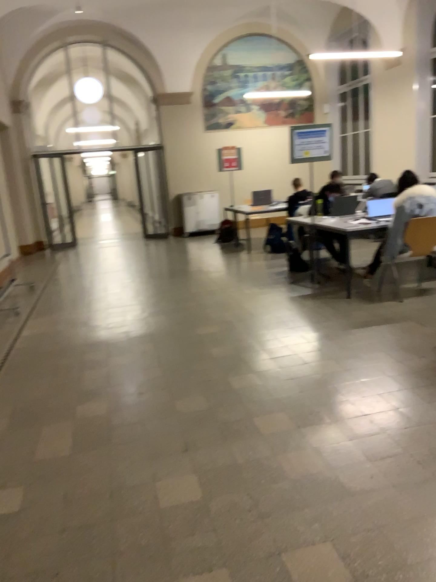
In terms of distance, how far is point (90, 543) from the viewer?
1919mm

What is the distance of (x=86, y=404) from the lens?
10.3 feet

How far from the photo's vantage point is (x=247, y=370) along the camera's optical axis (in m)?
3.47

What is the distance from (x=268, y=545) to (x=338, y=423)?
974 mm

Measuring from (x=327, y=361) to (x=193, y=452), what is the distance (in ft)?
4.58

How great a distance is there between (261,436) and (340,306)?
2.45m

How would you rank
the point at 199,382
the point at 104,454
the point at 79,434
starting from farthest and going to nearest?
the point at 199,382
the point at 79,434
the point at 104,454

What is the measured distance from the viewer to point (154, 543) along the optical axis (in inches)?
74.2

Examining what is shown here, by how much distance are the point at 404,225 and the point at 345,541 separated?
3.65 meters

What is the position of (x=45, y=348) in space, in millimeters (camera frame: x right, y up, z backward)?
(-1514, -557, -4293)

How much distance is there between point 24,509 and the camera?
216 cm

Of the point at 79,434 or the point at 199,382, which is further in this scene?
the point at 199,382

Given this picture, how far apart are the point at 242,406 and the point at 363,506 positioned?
3.46 ft

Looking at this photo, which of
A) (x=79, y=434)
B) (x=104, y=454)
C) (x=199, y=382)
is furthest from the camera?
(x=199, y=382)

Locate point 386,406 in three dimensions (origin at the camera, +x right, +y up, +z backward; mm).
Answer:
(961, -695, -2766)

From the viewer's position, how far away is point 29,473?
2438mm

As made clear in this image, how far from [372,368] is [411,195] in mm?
2262

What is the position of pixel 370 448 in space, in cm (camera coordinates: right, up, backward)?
(75, -80, -238)

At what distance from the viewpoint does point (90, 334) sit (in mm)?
4555

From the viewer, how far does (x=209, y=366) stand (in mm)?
3609

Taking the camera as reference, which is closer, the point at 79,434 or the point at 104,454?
the point at 104,454

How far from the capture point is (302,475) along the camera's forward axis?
2.22m
